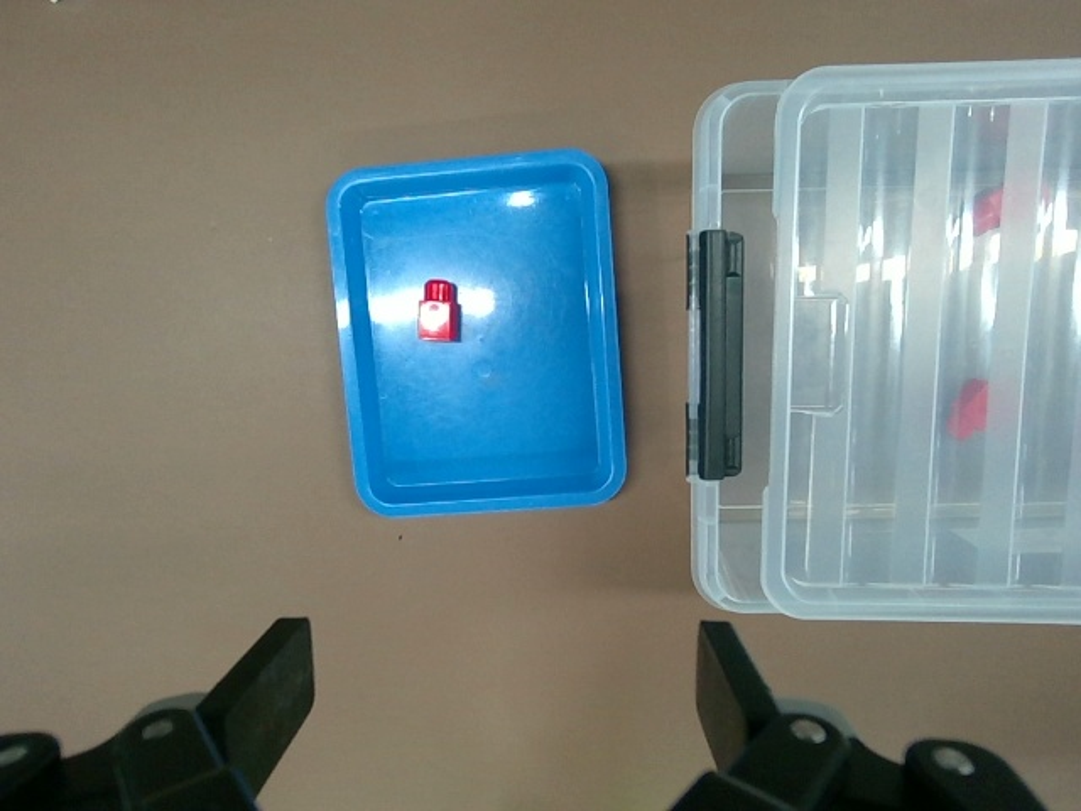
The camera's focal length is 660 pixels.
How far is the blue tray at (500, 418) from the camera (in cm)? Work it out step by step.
True span ≈ 32.7 cm
Edges: (464, 159), (491, 508)
Span in the image = √((491 - 464)² + (508 - 159)²) = 350 px
Distance = focal length · true span / span in the image = 660 · 32.7 / 350 = 61.7 cm
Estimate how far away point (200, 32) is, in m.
0.619
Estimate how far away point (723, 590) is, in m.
0.489
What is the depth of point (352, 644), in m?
0.680
